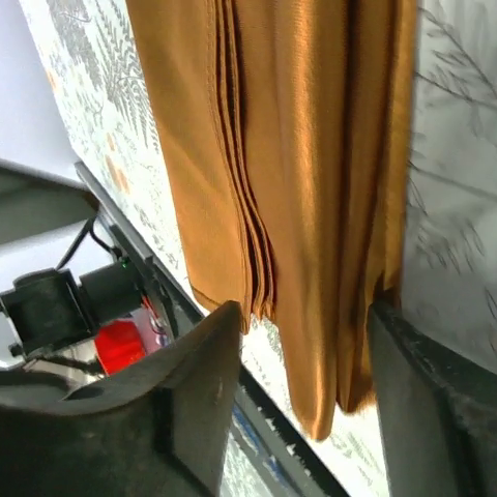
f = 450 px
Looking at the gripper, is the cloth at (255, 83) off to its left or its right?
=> left
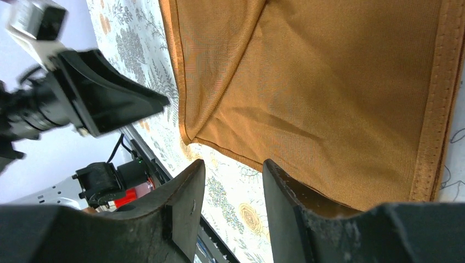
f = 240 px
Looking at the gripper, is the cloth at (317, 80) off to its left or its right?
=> right
